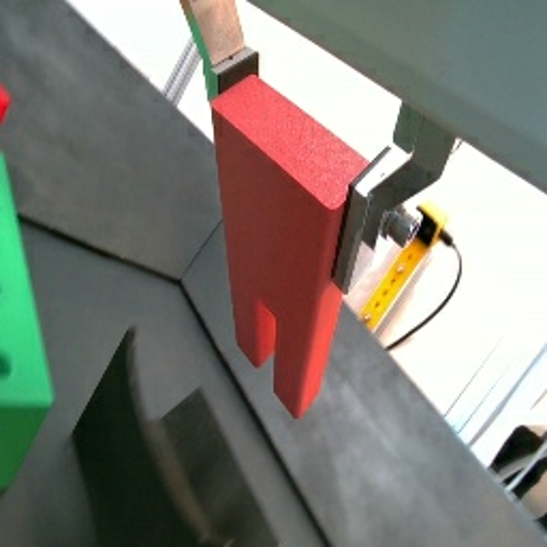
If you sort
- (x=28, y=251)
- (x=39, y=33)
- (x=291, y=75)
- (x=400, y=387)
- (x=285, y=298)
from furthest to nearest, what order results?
(x=291, y=75)
(x=400, y=387)
(x=39, y=33)
(x=28, y=251)
(x=285, y=298)

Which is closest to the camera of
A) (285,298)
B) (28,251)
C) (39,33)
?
(285,298)

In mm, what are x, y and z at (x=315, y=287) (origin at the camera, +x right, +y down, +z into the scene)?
(19, 3, 130)

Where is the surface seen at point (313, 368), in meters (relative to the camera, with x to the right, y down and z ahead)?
(0.025, 0.037, 0.180)

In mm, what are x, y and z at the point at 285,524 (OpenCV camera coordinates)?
(18, 186, 330)

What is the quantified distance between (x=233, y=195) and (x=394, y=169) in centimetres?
7.0

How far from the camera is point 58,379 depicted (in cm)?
25.4

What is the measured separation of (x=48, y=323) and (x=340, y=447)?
1.058ft

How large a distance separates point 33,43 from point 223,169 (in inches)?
14.01

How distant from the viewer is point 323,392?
1.430ft

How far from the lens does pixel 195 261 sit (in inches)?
21.57

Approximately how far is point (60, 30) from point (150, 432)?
0.377 metres

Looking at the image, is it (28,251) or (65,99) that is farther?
(65,99)

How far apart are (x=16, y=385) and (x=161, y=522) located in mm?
91

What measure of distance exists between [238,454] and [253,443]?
37 millimetres

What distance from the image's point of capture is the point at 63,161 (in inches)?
14.96

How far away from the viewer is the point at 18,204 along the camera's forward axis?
0.341 m

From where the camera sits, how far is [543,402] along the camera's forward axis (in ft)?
1.390

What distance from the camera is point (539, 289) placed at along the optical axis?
18.92 inches

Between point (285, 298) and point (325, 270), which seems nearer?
point (325, 270)

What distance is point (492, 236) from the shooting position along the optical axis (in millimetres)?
527

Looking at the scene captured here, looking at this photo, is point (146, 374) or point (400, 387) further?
point (400, 387)

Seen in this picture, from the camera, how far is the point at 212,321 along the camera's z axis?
0.483m
